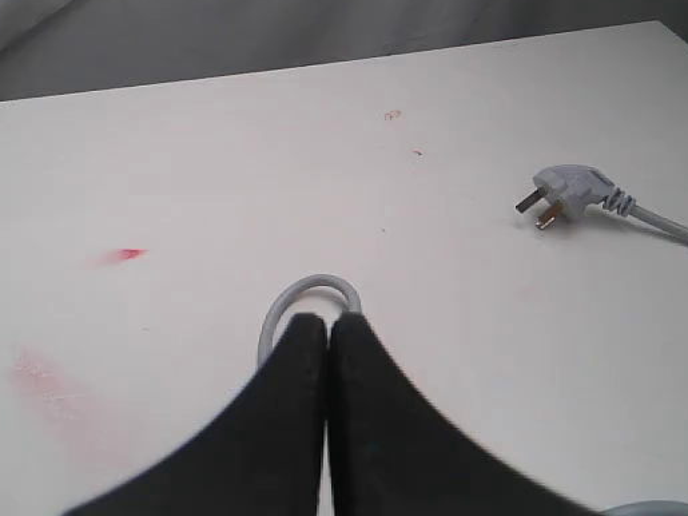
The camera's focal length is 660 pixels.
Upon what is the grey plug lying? The grey plug is lying on a white, stained surface.
Depth reading at the grey plug at pixel (567,191), in inches? Return JSON. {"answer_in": 15.8}
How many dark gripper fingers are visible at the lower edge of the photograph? Two gripper fingers.
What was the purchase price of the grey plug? The purchase price of the plug cannot be determined from the photograph.
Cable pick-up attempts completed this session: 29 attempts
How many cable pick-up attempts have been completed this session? A total of 29 attempts have been completed this session.
